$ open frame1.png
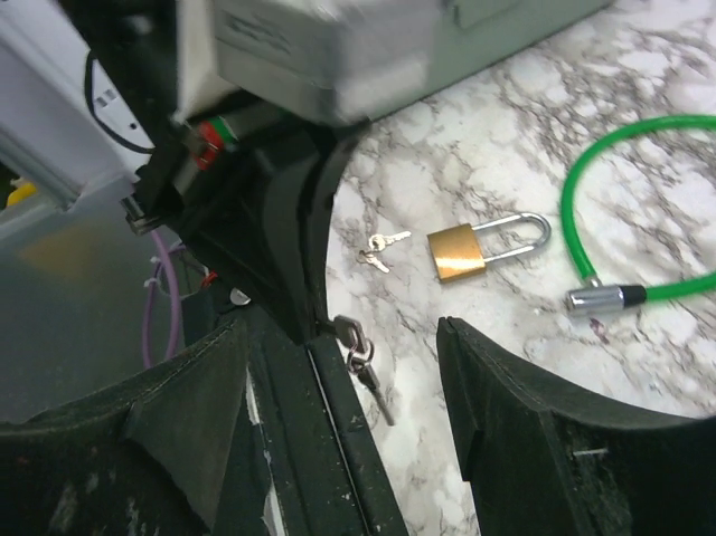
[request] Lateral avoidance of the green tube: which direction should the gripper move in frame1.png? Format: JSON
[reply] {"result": "left"}
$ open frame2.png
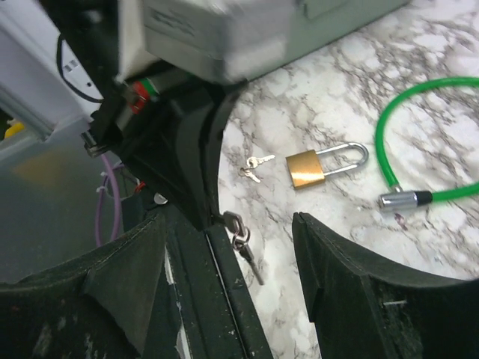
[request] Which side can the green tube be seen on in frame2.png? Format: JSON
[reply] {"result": "right"}
